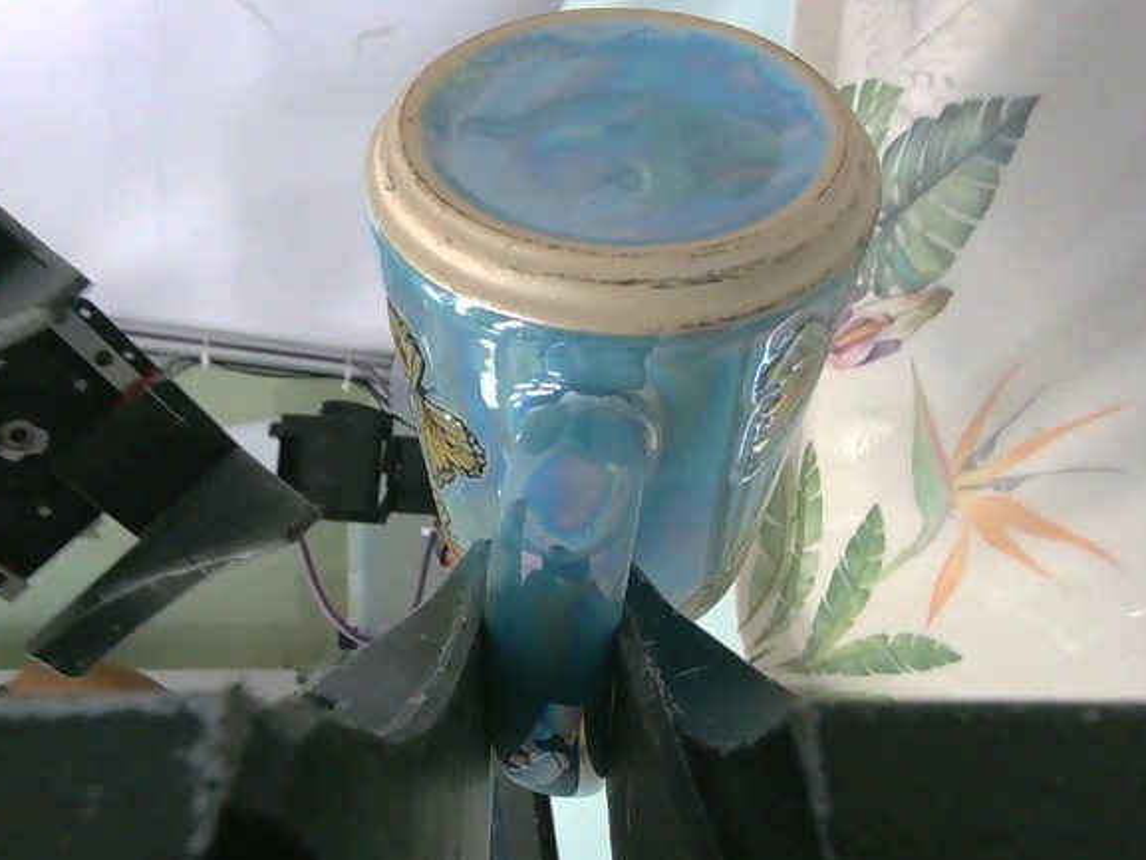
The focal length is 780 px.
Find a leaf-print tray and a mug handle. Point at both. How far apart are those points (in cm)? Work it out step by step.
Leaf-print tray: pixel (970, 537), depth: about 22.1 cm
Mug handle: pixel (576, 463), depth: about 10.9 cm
Offset in the image plane: about 11.7 cm
Depth offset = 22.1 - 10.9 = 11.2 cm
Straight-line distance = sqrt(offset in the image plane^2 + depth offset^2) = sqrt(11.7^2 + 11.2^2) = 16.2 cm
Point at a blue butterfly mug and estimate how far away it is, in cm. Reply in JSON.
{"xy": [624, 199], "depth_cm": 10.9}
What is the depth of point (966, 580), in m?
0.221
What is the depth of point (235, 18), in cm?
58.7
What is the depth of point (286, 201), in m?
0.746
